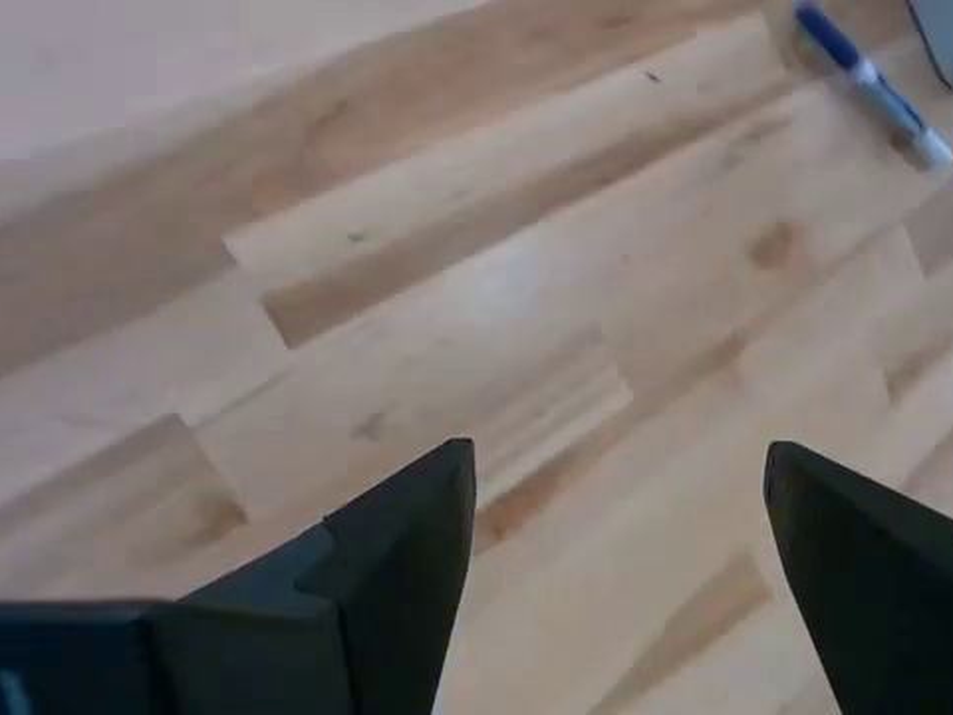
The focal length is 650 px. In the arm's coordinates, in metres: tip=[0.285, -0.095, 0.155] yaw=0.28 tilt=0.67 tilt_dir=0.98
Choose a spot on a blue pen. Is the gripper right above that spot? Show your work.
Blue pen: at (934, 149)
Going straight down, the gripper lands at: (390, 436)
Error right in the picture ~ 0.308 m
Error up in the picture ~ 0.163 m
Picture right, in the arm's axes = (cos(yaw), sin(yaw)) = (cos(0.28), sin(0.28)) = (0.961, 0.276)
Picture up, in the arm's axes = (-sin(yaw), cos(yaw)) = (-0.276, 0.961)
Move = error right * picture right + error up * picture up = 0.308 * (0.961, 0.276) + 0.163 * (-0.276, 0.961) = (0.251, 0.242) m
Target = tip + move = (0.285, -0.095) + (0.251, 0.242) = (0.536, 0.147) m
Length of the move = sqrt(0.251**2 + 0.242**2) = 0.349 m
Lined up (within 0.02 m)? 0.349 >= 0.02, so no
